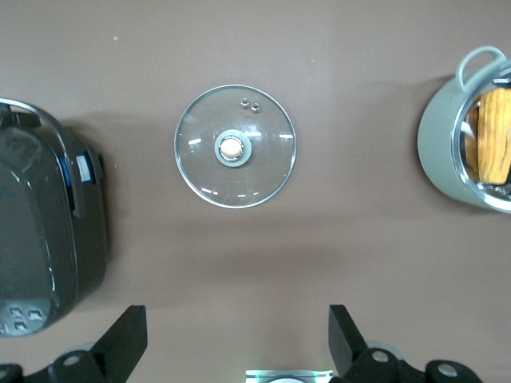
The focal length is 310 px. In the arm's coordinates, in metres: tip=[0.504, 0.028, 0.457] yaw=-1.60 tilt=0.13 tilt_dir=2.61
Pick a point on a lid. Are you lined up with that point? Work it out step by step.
Lid: at (235, 144)
Spot straight below the gripper: (267, 179)
Error right in the picture ≈ -0.054 m
Error up in the picture ≈ 0.073 m
Picture right, in the arm's axes = (cos(yaw), sin(yaw)) = (cos(-1.60), sin(-1.60)) = (-0.029, -1.000)
Picture up, in the arm's axes = (-sin(yaw), cos(yaw)) = (1.000, -0.029)
Move = error right × picture right + error up × picture up = -0.054 × (-0.029, -1.000) + 0.073 × (1.000, -0.029) = (0.075, 0.052) m
Target = tip + move = (0.504, 0.028) + (0.075, 0.052) = (0.579, 0.080) m
Length of the move = √(0.075² + 0.052²) = 0.091 m
Lined up (within 0.02 m)? 0.091 ≥ 0.02, so no
